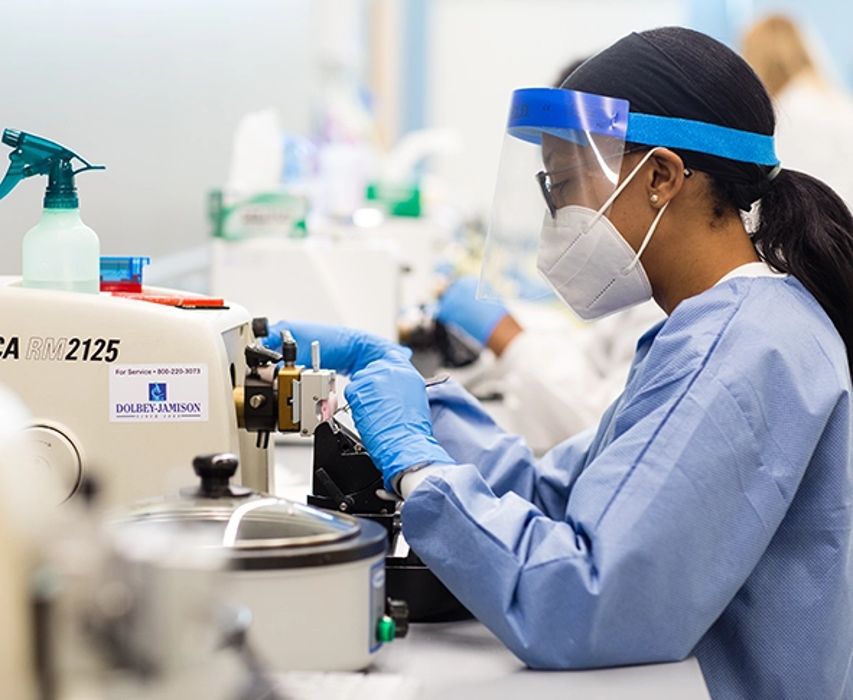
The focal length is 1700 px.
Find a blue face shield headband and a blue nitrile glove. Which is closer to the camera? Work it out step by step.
Blue face shield headband: at (628, 126), depth ≈ 143.8 cm
Blue nitrile glove: at (332, 345), depth ≈ 164.1 cm
Comparison: 143.8 < 164.1
Closer to the camera: blue face shield headband
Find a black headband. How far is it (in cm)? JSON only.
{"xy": [668, 98], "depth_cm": 143.2}
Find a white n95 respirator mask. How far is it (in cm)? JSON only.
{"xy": [593, 259], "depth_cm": 149.8}
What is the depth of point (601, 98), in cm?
144.0
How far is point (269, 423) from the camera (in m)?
1.364
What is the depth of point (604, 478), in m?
1.289
